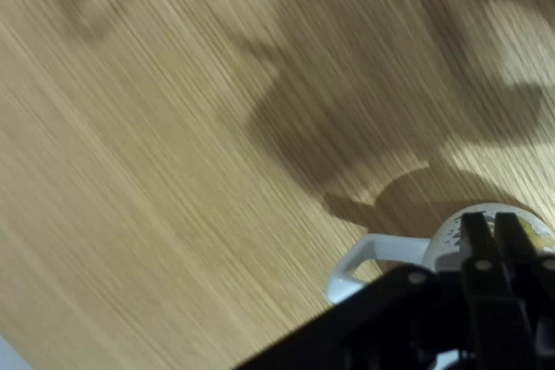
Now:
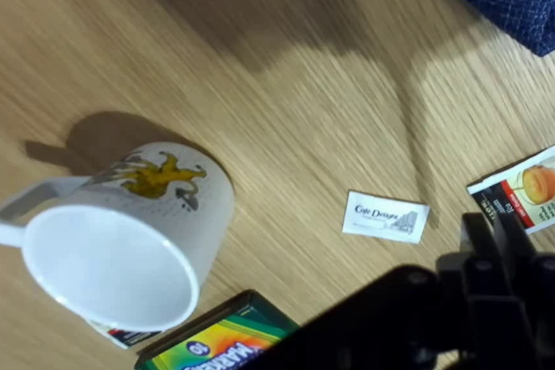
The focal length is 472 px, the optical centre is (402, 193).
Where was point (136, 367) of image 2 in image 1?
out of view
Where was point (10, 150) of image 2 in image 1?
[312, 203]
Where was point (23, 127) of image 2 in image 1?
[337, 181]
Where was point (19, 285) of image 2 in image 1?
hidden
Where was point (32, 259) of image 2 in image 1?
hidden
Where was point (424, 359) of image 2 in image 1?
on the gripper
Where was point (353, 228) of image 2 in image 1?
out of view
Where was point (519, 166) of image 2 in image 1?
out of view
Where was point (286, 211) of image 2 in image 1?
out of view
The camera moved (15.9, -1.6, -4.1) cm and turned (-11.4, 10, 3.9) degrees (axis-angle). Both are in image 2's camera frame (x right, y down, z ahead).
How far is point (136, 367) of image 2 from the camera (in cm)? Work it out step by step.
Same point in image 1: out of view, so can't triangulate
Estimated depth ≈ 42.8 cm
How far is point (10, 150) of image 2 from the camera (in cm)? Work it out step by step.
Same point in image 1: (312, 203)
Lens distortion: small
Without the rotation = (312, 203) rotated by (11.4, -10, -3.9) degrees = (218, 116)
Shift in x = 218 − 10 = 208 px
Pixels from centre = 218 − 402 = -184 px
Depth = (focal length × move right − pixels from centre × move ahead) / shift = (472 × 15.9 − (-184) × (-4.1)) / 208 = (7504.8 − 754.4) / 208 = 6750.4 / 208 = 32.5 cm
